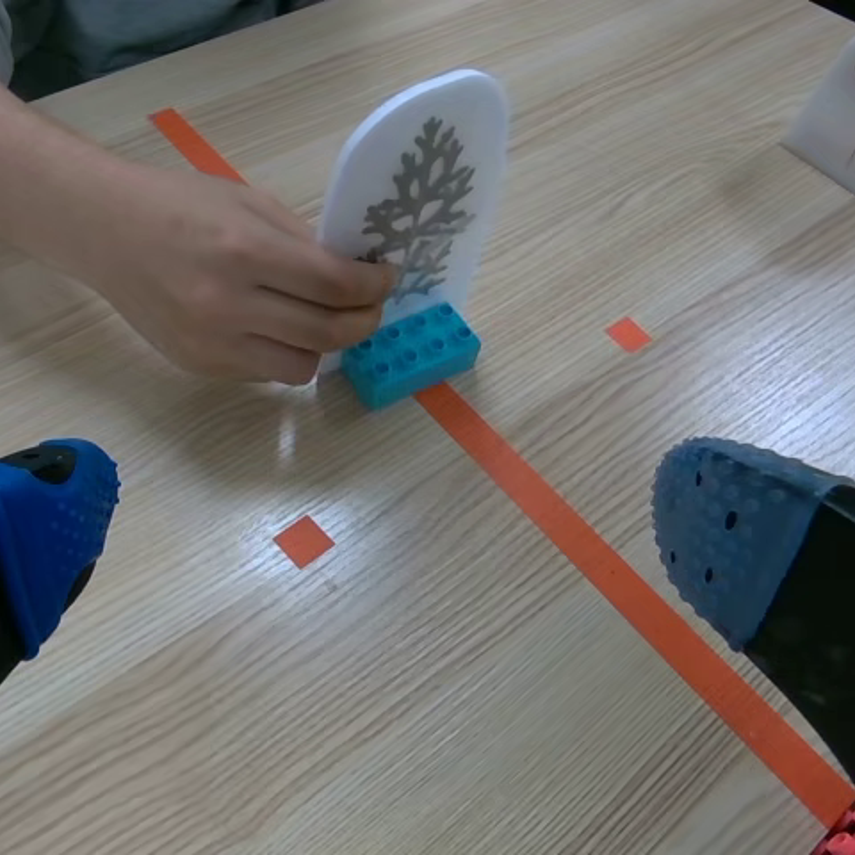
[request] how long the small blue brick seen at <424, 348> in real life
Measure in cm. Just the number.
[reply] 6.5
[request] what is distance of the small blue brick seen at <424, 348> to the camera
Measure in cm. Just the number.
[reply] 34.7
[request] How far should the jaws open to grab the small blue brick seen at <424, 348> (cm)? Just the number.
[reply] 3.6
